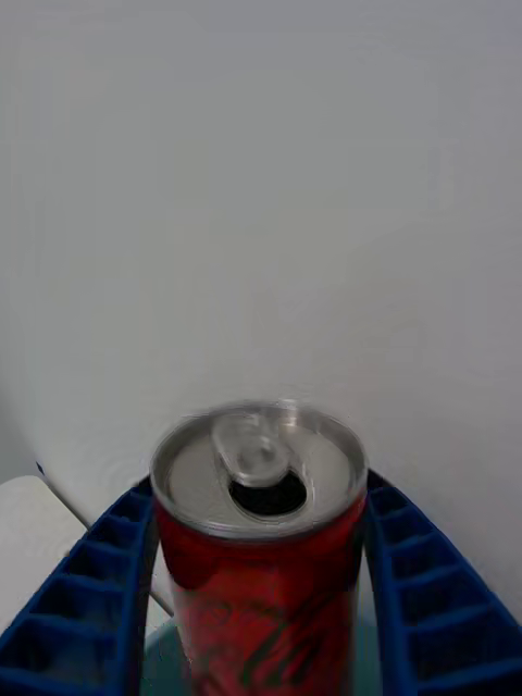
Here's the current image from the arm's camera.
Of pixel <351, 132> and pixel <35, 448>, the more distant from the viewpoint is pixel <35, 448>.
Of pixel <67, 542> and pixel <319, 295>, the more distant from the viewpoint is pixel <67, 542>.
Of pixel <373, 143> and pixel <227, 30>, the more distant from the viewpoint is pixel <227, 30>.
